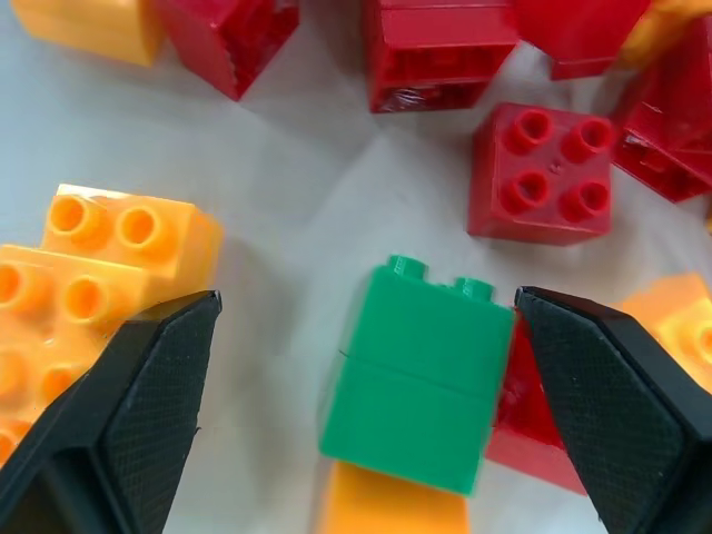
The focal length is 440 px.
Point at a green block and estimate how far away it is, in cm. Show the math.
Location: (408, 406)
Endpoints: (389, 473), (446, 286)
Span in the image = sqrt((446 - 389)^2 + (473 - 286)^2) = 195 px
Physical span: about 3.9 cm
Depth = focal length * physical span / span in the image = 440 * 3.9 / 195 = 8.8 cm
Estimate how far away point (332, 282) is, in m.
0.11
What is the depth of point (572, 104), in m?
0.12
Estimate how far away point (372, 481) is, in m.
0.09
